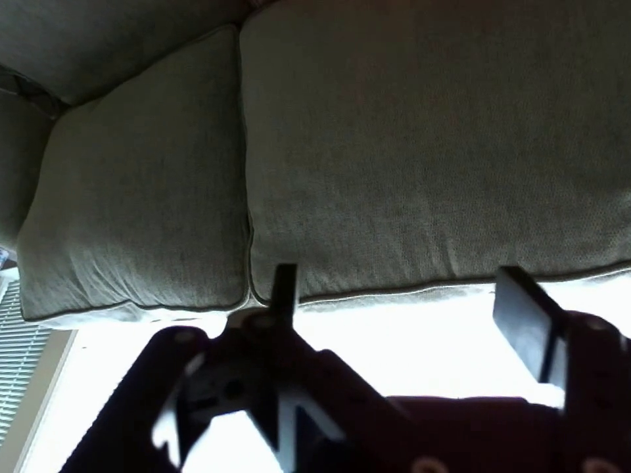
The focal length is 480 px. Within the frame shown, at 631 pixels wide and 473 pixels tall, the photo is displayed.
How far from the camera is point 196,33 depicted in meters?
0.854

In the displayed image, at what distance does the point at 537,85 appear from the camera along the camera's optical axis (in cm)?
48.1

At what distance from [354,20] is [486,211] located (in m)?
0.299

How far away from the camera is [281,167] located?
26.06 inches

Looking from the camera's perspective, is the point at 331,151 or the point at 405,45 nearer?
the point at 405,45

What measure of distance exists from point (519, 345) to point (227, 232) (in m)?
0.625

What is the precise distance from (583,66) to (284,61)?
1.247ft

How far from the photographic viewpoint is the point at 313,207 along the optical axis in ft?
2.075

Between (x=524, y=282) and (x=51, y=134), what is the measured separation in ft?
4.036

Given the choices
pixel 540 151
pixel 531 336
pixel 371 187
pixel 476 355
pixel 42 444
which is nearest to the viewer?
pixel 531 336

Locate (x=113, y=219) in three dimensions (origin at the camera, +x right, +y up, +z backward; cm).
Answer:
(-37.3, 3.2, -88.1)

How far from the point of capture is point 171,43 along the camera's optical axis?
2.898 ft

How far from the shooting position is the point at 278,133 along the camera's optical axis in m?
0.672

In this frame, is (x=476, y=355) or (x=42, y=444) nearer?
(x=476, y=355)

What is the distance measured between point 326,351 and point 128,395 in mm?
40

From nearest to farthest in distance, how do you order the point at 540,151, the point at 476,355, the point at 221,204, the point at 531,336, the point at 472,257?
the point at 531,336 → the point at 540,151 → the point at 472,257 → the point at 221,204 → the point at 476,355

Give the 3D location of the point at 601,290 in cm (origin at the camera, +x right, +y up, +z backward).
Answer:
(28.8, -5.5, -49.1)

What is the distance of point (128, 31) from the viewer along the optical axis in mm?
873

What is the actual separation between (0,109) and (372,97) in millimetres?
929

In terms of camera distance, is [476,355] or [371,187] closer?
[371,187]

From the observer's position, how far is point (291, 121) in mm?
657

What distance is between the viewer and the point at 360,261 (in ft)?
1.982

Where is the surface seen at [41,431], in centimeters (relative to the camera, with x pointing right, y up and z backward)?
(-96.7, -69.0, -167.6)
